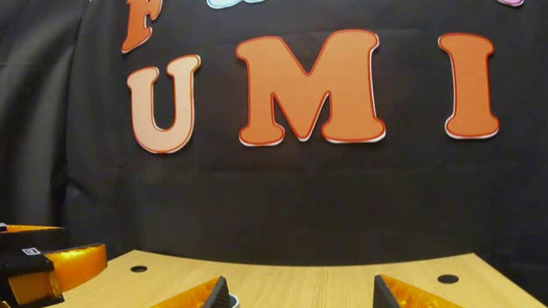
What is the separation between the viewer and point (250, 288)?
1.914 ft

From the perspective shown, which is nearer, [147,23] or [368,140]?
[368,140]

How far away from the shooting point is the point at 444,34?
0.546 metres

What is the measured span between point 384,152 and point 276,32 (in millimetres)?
426

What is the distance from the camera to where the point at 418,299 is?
10.0cm

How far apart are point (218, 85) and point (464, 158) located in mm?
641

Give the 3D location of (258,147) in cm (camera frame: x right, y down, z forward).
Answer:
(-3.7, -1.9, 69.9)

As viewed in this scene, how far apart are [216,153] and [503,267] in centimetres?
86.2

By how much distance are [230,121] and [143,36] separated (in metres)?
0.475

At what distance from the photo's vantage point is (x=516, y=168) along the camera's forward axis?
0.514m

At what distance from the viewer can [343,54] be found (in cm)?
62.1

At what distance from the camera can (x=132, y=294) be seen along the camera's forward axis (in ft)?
1.765

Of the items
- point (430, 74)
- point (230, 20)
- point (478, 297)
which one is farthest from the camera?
point (230, 20)

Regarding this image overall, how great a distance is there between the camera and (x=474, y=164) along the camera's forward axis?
55.0 centimetres

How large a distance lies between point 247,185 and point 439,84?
542 mm

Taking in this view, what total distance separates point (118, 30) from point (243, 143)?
65.7cm

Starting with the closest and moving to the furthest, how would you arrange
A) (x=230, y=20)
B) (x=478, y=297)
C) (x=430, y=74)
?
(x=478, y=297) < (x=430, y=74) < (x=230, y=20)

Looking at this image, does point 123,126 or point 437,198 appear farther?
point 123,126

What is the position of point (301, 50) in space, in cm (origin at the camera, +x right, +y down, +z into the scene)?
(6.3, -28.5, 65.2)

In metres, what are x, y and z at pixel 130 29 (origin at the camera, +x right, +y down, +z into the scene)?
(-0.491, -0.492, 0.803)

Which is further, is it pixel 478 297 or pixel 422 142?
pixel 422 142

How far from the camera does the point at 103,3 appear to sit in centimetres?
75.7

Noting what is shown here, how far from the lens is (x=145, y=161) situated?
81.0cm
